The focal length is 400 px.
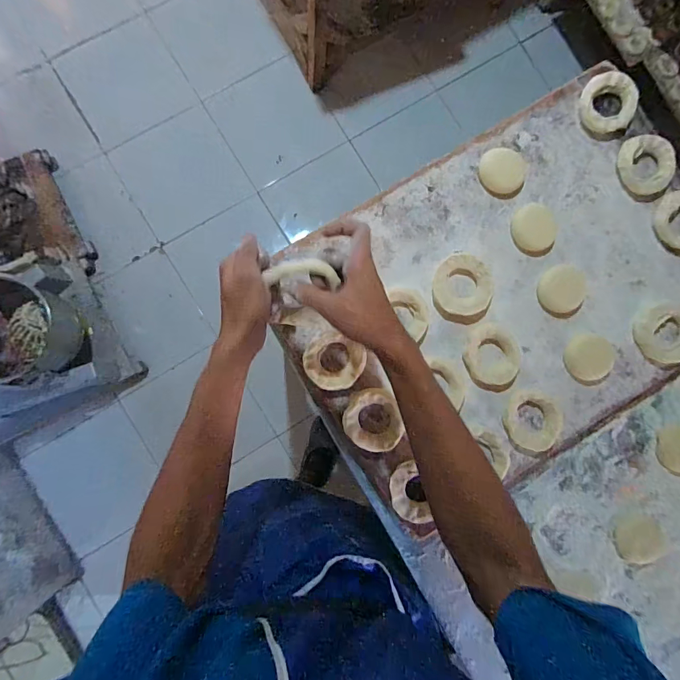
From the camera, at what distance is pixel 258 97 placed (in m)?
1.515

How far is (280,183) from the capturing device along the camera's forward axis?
150.7cm

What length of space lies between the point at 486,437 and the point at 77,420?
4.498 feet

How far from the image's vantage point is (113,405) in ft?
4.547

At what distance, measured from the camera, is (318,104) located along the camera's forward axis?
1535mm

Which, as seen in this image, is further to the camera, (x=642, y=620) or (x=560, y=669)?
(x=642, y=620)

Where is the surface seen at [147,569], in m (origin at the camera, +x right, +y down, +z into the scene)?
(-0.172, 0.205, 0.361)

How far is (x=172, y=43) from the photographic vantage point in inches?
59.19

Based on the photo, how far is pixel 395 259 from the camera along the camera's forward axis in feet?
1.799

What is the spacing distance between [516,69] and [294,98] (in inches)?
34.57

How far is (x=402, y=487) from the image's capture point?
0.527 metres

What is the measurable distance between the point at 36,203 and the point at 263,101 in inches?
33.92

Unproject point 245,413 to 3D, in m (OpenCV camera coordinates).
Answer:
(-0.326, 0.253, 1.397)

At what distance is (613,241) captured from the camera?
56.6cm

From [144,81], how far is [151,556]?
5.486ft

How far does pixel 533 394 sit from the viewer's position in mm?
546

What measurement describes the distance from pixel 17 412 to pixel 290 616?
1.281 meters

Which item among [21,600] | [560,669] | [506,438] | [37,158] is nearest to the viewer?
[560,669]

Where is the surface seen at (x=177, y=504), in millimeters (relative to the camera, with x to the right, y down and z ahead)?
(-153, 155, 382)

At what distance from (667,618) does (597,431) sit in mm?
302

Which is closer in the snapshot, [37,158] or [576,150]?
[576,150]

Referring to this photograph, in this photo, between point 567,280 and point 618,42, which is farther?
point 618,42

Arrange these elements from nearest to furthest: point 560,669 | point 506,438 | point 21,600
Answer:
point 560,669, point 506,438, point 21,600
